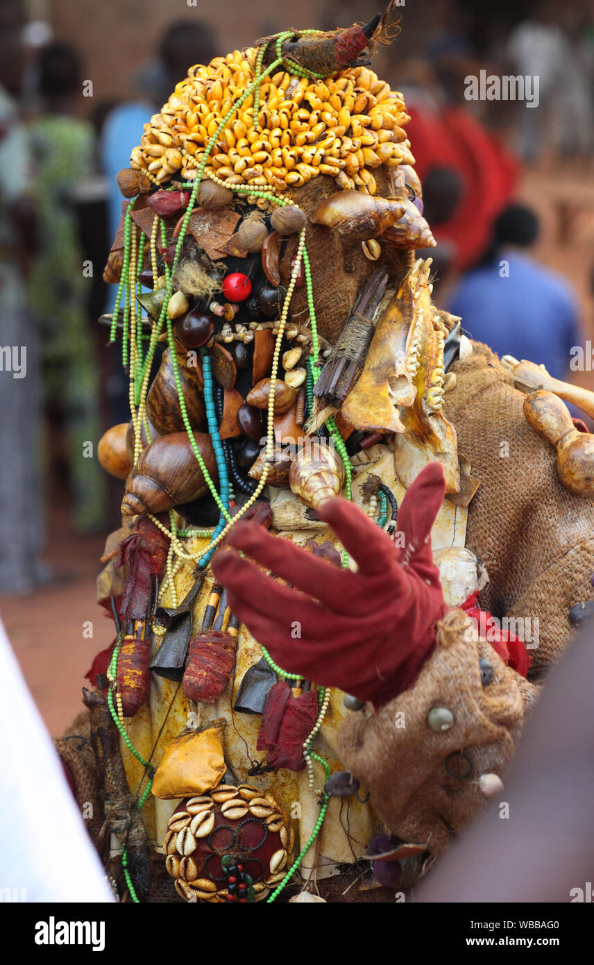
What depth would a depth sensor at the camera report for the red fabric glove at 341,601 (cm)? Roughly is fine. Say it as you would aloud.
one hundred ten centimetres
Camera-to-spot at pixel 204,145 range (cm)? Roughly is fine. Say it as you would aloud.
one hundred thirty centimetres
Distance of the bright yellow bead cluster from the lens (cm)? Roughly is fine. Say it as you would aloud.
one hundred twenty-nine centimetres
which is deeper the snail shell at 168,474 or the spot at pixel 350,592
the snail shell at 168,474
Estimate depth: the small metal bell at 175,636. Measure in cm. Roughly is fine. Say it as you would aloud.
one hundred thirty-three centimetres
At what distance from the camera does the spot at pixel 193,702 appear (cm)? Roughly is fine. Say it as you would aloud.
one hundred thirty-two centimetres
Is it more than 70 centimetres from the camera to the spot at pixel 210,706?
yes
